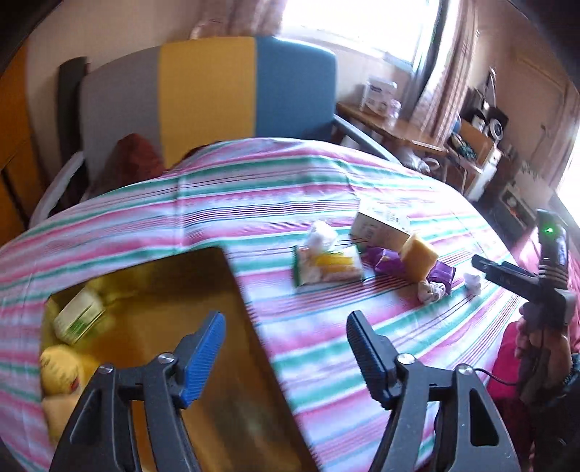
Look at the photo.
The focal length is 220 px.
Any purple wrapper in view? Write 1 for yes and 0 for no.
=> 1
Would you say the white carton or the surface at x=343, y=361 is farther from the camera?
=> The white carton, I'd say.
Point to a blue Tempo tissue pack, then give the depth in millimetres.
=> I'd need a view that shows the blue Tempo tissue pack, and this one doesn't.
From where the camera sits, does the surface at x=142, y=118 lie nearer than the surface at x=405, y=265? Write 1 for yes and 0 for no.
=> 0
